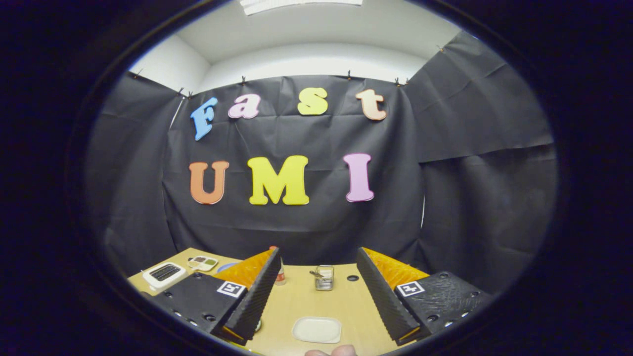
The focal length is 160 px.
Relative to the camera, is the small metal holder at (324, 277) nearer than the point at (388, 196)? yes
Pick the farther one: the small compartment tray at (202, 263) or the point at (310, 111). point at (310, 111)
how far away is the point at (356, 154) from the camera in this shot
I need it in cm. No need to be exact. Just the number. 89
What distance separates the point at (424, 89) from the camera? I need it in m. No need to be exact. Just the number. 0.70
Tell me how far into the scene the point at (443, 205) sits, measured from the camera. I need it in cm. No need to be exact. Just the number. 67
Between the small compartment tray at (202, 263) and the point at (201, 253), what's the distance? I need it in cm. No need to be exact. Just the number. 18
